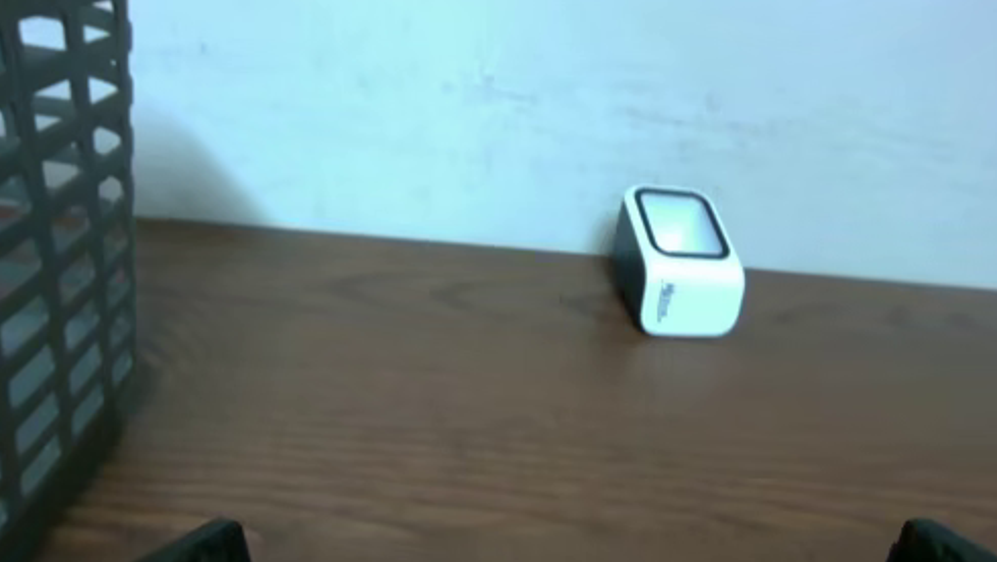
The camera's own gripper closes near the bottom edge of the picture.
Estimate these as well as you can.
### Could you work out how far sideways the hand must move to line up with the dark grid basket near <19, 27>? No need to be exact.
Around 0.18 m to the left.

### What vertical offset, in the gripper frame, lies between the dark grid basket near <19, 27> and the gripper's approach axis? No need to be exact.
I'd say 0.07 m up.

